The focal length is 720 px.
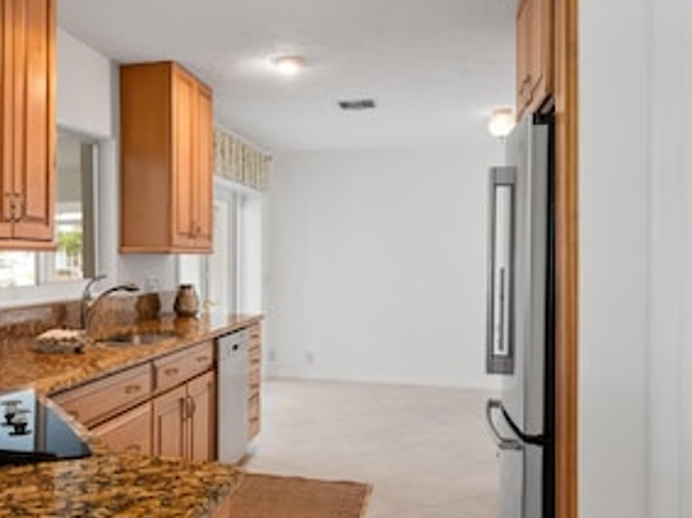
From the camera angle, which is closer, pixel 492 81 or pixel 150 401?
pixel 150 401

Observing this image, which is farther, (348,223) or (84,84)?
(348,223)

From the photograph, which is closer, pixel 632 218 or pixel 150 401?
pixel 632 218

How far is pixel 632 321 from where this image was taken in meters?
2.20

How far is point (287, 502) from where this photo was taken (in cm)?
368

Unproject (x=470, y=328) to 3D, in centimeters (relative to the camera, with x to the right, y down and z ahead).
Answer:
(112, 67, 726)

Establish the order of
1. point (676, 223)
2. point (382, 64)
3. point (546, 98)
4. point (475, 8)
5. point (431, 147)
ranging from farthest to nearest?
point (431, 147) → point (382, 64) → point (475, 8) → point (546, 98) → point (676, 223)

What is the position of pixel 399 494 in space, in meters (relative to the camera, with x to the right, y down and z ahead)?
(0.25, 1.27, 3.98)

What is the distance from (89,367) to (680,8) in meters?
2.07

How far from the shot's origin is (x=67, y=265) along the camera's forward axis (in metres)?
3.68

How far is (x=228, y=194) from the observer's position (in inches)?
276

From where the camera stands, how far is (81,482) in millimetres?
1104

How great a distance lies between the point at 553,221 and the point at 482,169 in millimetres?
4882

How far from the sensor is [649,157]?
2.19 meters

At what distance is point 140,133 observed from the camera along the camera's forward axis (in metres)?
3.93

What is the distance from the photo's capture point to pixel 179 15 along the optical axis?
10.5 feet

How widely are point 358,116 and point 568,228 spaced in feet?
11.7

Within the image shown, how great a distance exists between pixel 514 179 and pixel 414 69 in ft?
6.22

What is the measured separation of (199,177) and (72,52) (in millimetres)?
1199

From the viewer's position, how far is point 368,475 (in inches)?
170

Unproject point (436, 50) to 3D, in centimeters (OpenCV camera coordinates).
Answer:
(44, -110, 394)

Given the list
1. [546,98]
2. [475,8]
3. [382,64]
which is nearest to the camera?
[546,98]

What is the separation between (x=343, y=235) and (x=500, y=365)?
4813 millimetres
